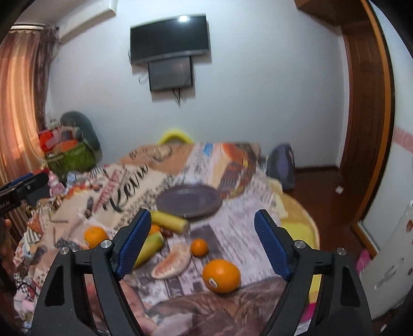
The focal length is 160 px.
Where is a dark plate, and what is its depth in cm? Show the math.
Position in the image: (189, 200)
Edge pixels: (156, 201), (221, 201)
Size in the image = 221 - 156 = 65 px
Physical size ≈ 19.3 cm
Depth = focal length · physical size / size in the image = 160 · 19.3 / 65 = 47.5 cm
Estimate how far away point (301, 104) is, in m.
1.353
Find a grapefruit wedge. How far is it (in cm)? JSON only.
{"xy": [172, 260], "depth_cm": 27.4}
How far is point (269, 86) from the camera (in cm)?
129.7
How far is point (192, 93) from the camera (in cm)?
136.1
